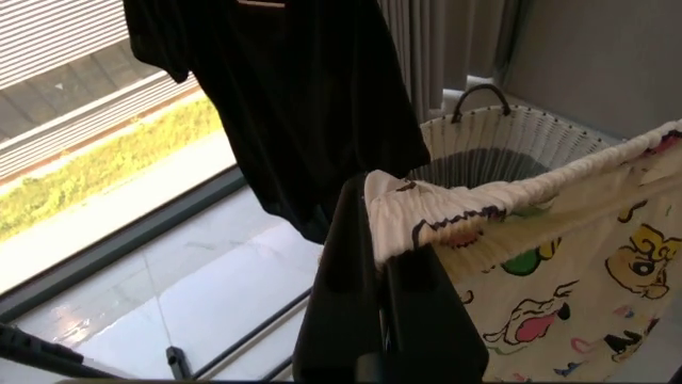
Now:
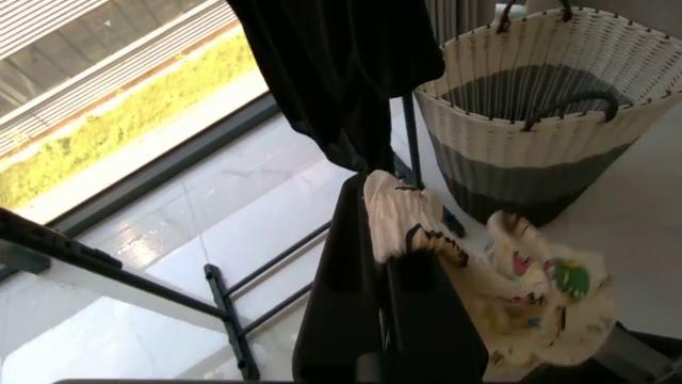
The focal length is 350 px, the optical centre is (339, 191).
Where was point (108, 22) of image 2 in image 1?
[59, 85]
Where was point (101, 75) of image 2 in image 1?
[46, 136]
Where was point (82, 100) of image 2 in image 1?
[20, 162]
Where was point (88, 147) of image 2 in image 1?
[21, 212]
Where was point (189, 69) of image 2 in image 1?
[144, 132]
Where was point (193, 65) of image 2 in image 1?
[148, 128]
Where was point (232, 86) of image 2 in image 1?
[189, 149]
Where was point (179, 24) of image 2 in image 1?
[137, 88]
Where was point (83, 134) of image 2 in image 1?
[17, 198]
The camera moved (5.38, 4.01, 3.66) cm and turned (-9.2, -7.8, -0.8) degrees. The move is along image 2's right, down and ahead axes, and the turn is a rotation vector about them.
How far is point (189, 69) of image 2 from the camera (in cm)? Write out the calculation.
Match in image 1: (144, 132)
Lens distortion: small
With the camera's turn undone = (144, 132) rotated by (9.2, 7.8, 0.8) degrees = (197, 75)
Shift in x = 197 − 189 = 8 px, too small to triangulate
Depth ≈ 286.8 cm
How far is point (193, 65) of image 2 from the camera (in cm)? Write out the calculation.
Match in image 1: (148, 128)
Lens distortion: small
With the camera's turn undone = (148, 128) rotated by (9.2, 7.8, 0.8) degrees = (201, 71)
Shift in x = 201 − 193 = 8 px, too small to triangulate
Depth ≈ 287.8 cm
